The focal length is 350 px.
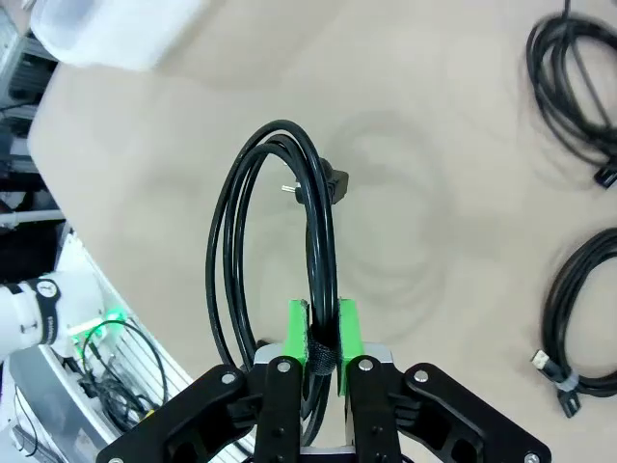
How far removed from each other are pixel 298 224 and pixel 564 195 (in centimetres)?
22.6

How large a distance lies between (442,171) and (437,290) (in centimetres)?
9.4

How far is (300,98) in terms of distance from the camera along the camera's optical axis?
291mm

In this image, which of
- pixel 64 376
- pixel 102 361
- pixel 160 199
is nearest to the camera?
pixel 160 199

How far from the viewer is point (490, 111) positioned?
240 mm

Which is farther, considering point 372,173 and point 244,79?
point 244,79

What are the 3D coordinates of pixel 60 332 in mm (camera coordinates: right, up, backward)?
(-443, -162, -489)

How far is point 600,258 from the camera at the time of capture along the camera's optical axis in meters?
0.208

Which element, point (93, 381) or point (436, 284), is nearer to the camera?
point (436, 284)

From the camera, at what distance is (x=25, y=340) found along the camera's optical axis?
42.4 cm

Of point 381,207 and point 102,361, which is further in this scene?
point 102,361

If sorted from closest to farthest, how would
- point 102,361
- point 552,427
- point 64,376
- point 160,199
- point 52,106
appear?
point 552,427
point 160,199
point 52,106
point 102,361
point 64,376

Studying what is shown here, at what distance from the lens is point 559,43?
0.684ft

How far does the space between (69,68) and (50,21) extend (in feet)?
0.415

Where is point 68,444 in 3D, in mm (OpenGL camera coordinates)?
(-643, -541, -647)

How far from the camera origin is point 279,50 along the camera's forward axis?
0.966 ft

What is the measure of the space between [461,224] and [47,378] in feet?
3.012

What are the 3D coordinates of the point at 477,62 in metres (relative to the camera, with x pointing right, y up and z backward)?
(0.138, 0.147, -0.240)

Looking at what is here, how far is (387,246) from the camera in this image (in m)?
0.275

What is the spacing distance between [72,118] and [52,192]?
4.56 inches

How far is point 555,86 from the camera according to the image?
0.707 ft

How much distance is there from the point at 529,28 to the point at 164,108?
14.66 inches

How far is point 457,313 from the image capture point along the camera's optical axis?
0.849ft
